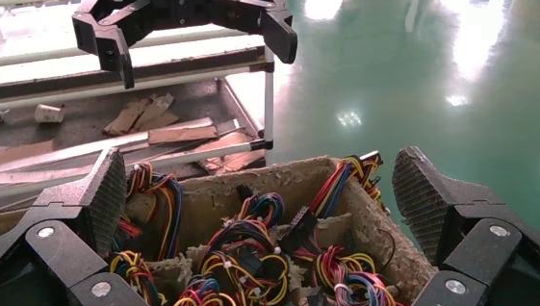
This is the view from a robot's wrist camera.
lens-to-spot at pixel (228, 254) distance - 1.3 ft
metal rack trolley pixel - (60, 95)
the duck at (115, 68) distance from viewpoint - duck not visible
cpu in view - no
